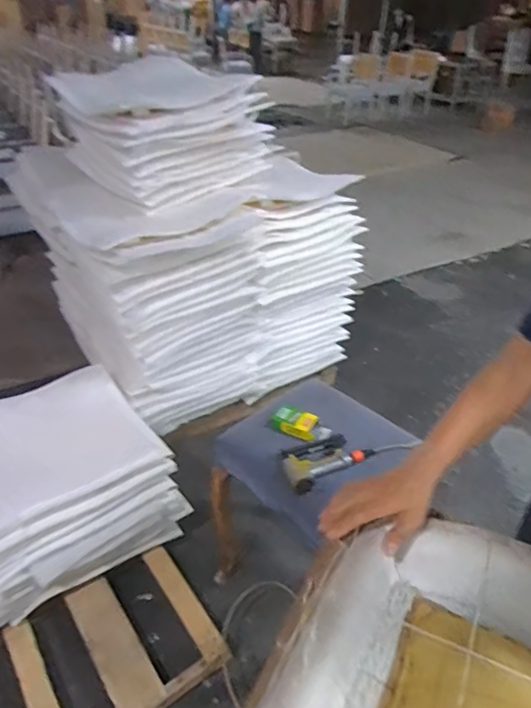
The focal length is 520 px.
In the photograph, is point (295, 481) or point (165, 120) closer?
point (295, 481)

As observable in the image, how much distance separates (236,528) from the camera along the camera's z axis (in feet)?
6.248

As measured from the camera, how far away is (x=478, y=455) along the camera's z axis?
8.199ft

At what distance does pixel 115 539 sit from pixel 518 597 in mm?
1301

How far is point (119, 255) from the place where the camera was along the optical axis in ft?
5.504

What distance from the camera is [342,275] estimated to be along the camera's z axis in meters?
2.352

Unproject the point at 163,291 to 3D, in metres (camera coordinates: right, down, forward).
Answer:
(-0.362, -0.223, 1.858)

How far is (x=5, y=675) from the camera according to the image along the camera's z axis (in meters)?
1.562

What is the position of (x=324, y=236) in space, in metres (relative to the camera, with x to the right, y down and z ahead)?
(0.247, -0.490, 2.183)

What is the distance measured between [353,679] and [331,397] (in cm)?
112.5

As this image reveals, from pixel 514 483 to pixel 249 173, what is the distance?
72.11 inches

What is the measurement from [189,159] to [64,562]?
4.698ft

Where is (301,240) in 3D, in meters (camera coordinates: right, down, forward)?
(0.146, -0.460, 2.112)

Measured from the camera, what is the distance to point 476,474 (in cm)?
252.1

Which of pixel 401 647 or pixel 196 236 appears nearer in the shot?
pixel 401 647

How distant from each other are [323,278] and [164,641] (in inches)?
60.11

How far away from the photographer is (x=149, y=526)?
1.745 m

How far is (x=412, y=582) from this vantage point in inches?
29.61

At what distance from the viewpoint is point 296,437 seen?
1.448 m

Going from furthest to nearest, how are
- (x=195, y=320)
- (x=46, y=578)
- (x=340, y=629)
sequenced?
1. (x=195, y=320)
2. (x=46, y=578)
3. (x=340, y=629)

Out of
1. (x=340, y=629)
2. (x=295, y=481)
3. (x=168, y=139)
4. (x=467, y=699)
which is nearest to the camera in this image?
(x=467, y=699)

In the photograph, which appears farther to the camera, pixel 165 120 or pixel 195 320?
pixel 195 320

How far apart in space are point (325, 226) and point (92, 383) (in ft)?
3.665
